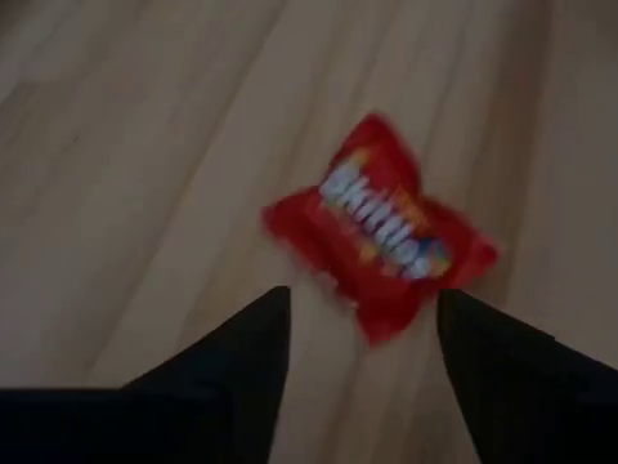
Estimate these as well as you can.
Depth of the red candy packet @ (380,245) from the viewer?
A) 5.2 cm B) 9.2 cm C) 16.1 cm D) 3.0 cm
C
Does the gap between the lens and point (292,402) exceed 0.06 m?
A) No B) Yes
B
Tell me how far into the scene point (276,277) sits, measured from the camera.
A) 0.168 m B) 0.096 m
A
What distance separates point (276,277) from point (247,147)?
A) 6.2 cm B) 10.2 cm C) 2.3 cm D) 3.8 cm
A
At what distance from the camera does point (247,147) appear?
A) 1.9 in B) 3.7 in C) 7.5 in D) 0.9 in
C
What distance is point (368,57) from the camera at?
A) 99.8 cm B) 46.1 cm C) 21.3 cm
C
